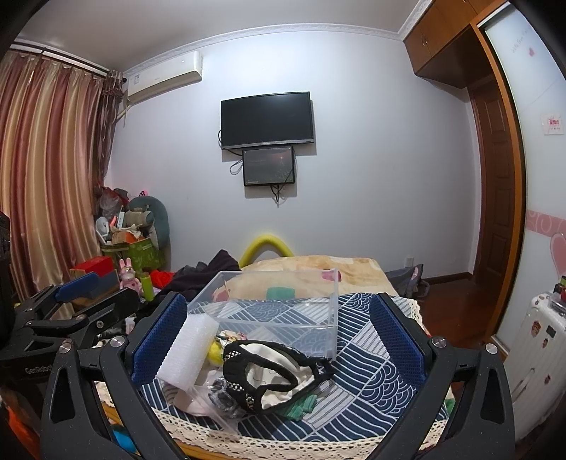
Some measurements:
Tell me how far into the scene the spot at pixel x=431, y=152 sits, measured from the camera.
About 1464 millimetres.
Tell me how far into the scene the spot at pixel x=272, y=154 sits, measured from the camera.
About 1560 millimetres.
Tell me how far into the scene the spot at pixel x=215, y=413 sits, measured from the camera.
About 179 millimetres.
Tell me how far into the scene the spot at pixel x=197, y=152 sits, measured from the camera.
About 1669 millimetres.
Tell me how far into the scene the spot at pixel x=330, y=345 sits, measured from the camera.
About 269 millimetres.
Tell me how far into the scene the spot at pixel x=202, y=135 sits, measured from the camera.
About 1635 millimetres.
